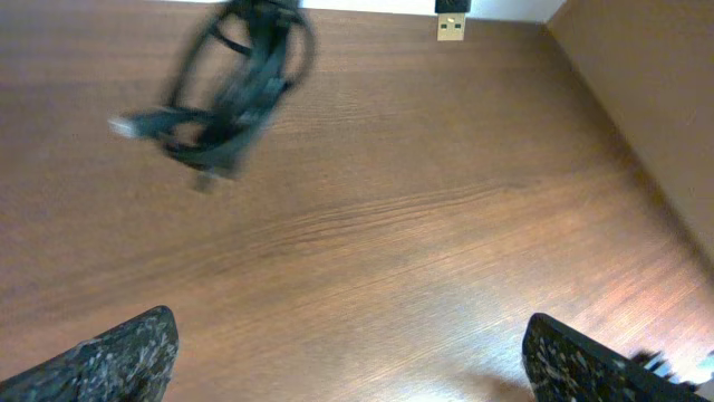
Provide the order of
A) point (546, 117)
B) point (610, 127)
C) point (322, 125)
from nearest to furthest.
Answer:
point (322, 125) < point (546, 117) < point (610, 127)

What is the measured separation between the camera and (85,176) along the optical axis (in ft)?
1.278

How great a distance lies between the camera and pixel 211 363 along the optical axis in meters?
0.359

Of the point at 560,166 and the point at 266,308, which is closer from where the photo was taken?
the point at 266,308

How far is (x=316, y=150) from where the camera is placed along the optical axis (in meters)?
0.515

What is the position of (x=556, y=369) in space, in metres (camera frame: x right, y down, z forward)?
(0.045, 0.038, 0.082)

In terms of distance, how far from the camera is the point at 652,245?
0.714 m

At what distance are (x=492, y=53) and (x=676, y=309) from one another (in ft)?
2.022

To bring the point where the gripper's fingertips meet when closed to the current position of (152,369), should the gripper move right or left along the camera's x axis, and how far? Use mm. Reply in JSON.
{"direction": "left", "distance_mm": 46}

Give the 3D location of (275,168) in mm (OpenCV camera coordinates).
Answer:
(-109, -44, 479)

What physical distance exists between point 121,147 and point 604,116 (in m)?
0.988

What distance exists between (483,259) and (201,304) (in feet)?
1.275

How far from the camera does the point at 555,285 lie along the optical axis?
570mm

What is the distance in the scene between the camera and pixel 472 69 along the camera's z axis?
0.745 m

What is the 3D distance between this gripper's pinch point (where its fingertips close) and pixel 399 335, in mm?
374

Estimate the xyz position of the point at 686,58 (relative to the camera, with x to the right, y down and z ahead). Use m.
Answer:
(0.676, -0.294, 0.738)

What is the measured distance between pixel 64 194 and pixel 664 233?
1016mm

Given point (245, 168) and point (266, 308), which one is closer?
point (266, 308)

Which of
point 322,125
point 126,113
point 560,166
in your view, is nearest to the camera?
point 126,113

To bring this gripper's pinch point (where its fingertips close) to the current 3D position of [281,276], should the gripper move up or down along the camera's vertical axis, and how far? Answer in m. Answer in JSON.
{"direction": "down", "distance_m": 0.053}

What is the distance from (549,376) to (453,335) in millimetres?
414

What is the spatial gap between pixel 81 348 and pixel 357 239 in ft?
1.352

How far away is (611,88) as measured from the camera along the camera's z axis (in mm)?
868

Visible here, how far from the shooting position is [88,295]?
0.345 metres

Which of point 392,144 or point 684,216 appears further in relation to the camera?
point 684,216

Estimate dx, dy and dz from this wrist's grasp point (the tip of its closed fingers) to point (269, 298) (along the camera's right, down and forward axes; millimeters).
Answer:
(-98, 75, 310)

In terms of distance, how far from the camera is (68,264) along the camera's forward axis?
35.0cm
